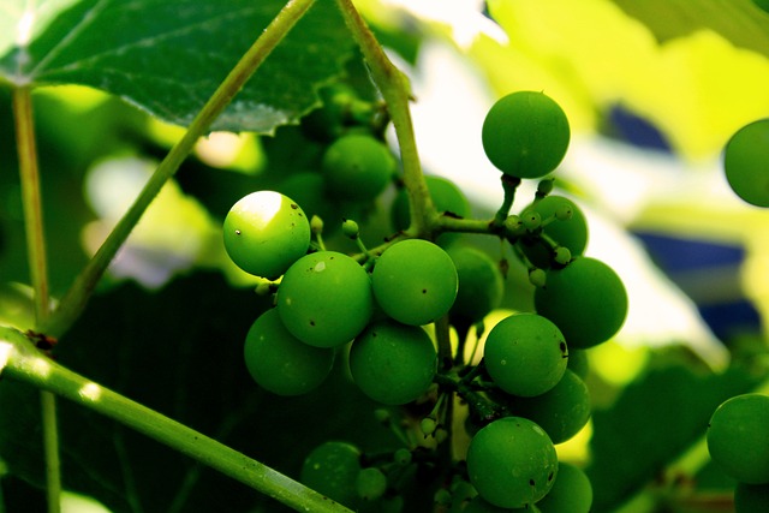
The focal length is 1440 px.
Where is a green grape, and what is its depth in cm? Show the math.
Position in the image: (583, 302)
Endpoints: (547, 276), (620, 326)
Span in the image = √((620 − 547)² + (326 − 276)²) = 88 px
Real span ≈ 1.4 cm
Distance from the camera = focal length × real span ÷ span in the image = 1440 × 1.4 ÷ 88 = 22.9 cm
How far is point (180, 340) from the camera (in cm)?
28.1
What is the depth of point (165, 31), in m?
0.28
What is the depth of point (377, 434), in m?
0.28
